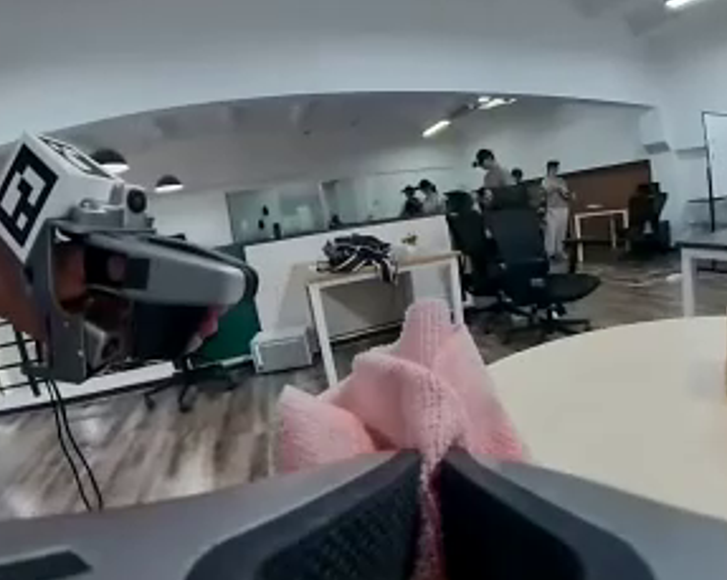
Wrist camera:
camera-to-pink cloth @ [396, 391] distance:
0.13 meters.
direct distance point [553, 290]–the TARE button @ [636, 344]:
Not found.
